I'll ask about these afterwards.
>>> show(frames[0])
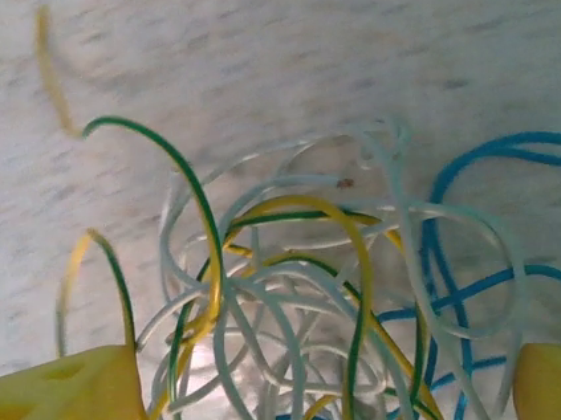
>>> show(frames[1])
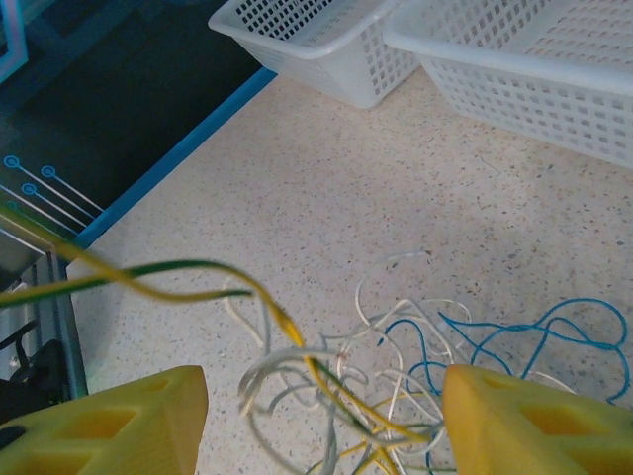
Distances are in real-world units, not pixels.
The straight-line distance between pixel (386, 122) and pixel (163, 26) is 36.9 centimetres.
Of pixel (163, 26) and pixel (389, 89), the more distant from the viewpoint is pixel (163, 26).
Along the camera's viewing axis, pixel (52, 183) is 56.6 centimetres out.
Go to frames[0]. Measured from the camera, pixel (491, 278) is 11.2 centimetres away.
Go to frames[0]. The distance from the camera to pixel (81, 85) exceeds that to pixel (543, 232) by 4.1 centimetres.
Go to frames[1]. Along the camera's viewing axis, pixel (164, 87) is 58.6 centimetres out.
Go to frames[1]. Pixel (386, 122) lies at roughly 41.5 centimetres from the camera.
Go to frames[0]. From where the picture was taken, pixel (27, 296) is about 16.5 centimetres away.
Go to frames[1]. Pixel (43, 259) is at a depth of 59.7 centimetres.
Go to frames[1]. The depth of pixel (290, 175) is 43.8 centimetres.
